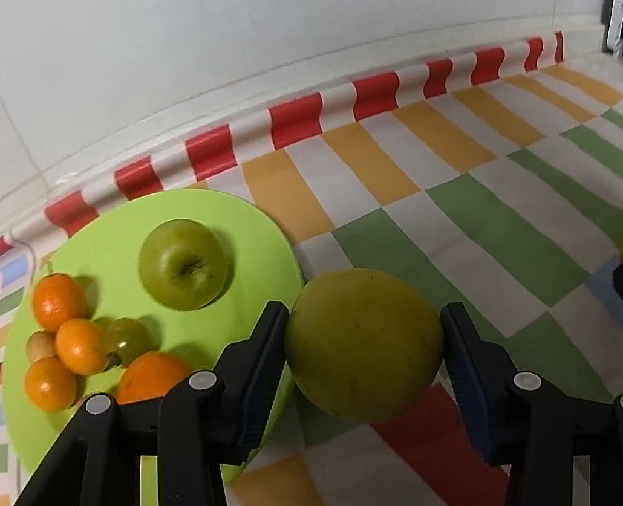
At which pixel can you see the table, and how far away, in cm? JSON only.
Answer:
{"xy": [490, 193], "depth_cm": 22.5}

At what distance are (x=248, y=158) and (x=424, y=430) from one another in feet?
0.795

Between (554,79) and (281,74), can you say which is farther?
(554,79)

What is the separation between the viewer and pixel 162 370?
0.144 m

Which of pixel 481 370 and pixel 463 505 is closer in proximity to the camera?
pixel 481 370

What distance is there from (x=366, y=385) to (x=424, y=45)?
0.325 metres

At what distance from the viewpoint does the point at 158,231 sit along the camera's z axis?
0.185 m

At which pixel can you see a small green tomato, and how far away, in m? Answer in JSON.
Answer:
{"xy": [130, 338], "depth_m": 0.176}

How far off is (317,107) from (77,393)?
0.272m

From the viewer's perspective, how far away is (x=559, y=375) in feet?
0.458

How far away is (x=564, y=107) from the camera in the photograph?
281 millimetres

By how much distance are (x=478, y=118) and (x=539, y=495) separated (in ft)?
1.020

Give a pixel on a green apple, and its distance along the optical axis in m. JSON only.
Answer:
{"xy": [184, 263], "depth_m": 0.180}

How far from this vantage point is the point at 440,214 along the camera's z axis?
0.728 feet

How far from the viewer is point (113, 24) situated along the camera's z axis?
0.205 meters

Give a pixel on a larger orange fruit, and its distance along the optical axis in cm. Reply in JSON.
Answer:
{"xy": [154, 377], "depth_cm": 14.2}

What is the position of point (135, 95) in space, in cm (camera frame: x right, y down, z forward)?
(-14.3, -11.7, 25.0)

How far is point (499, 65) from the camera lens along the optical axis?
12.46 inches

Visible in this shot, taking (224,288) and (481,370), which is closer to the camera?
(481,370)

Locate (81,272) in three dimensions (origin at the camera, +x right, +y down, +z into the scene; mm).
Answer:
(-170, 18, 236)

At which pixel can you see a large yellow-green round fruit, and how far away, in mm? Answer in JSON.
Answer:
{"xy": [364, 345], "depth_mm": 91}

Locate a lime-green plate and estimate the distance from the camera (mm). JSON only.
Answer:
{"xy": [248, 229], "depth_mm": 221}

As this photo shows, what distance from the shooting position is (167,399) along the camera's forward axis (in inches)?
2.95
